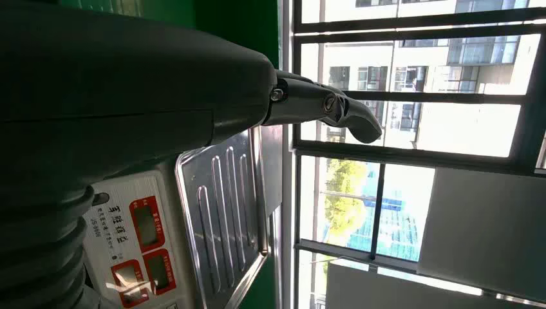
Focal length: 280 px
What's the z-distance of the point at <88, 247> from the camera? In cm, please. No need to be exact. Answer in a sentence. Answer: The point at <88, 247> appears at a camera distance of 28 cm.
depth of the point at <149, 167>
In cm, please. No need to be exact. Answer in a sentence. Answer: The z-distance from the camera to the point at <149, 167> is 29 cm.
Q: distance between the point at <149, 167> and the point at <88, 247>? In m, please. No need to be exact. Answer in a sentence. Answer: Measured in 3D, the distance from the point at <149, 167> to the point at <88, 247> is 0.10 m.
